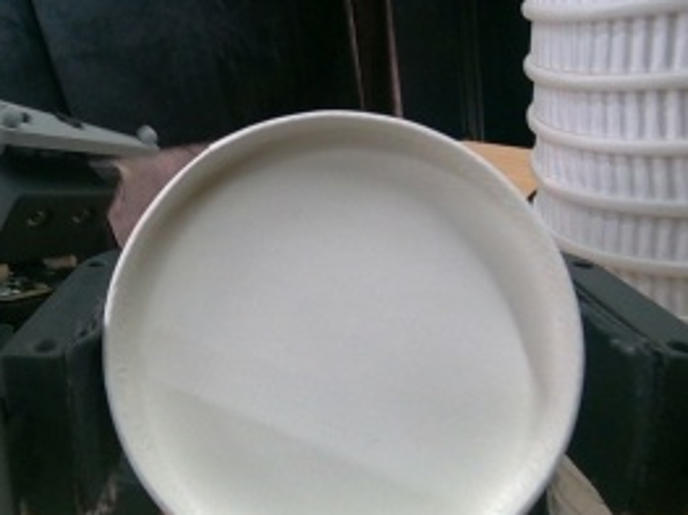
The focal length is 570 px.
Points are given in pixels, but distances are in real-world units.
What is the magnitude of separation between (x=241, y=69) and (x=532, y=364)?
1.300 meters

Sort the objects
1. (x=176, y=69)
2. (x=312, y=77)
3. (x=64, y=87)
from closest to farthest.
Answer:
(x=64, y=87) → (x=176, y=69) → (x=312, y=77)

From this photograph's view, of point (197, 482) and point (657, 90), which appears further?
point (657, 90)

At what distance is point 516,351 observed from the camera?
0.259 ft

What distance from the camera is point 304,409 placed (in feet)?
0.254

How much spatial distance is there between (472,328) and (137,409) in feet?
0.152

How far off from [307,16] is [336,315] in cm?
137.9

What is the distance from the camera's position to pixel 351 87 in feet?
4.836

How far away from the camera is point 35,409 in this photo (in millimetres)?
66

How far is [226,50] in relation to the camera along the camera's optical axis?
123.5 cm

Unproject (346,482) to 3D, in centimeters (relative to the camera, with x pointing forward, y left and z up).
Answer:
(7.6, 0.0, -3.0)

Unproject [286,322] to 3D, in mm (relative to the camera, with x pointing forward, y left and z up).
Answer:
(78, 8, -9)

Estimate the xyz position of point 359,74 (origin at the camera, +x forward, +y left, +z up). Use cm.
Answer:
(147.6, -3.7, 47.4)

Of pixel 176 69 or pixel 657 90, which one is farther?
pixel 176 69

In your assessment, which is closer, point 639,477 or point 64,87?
point 639,477

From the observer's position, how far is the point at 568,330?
0.250ft

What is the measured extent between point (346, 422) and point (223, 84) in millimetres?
1283

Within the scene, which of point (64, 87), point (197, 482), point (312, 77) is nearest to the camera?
point (197, 482)

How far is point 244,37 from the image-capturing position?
4.094ft

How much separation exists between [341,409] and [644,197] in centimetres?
9.9

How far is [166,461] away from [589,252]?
12.2 cm

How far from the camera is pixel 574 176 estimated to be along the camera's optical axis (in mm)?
151

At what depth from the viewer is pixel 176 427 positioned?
7.5 centimetres
